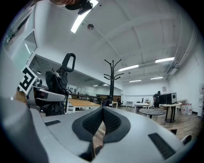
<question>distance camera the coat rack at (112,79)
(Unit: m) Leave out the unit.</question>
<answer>0.75</answer>
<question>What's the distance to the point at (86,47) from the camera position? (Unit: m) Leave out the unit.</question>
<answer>2.56</answer>
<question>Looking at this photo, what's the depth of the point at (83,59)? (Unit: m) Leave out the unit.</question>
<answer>2.73</answer>
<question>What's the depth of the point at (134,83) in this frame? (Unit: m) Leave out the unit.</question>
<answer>5.87</answer>
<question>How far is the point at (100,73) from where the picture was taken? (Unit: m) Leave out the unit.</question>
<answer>3.66</answer>
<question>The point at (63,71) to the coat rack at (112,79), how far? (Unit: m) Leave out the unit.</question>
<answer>0.66</answer>
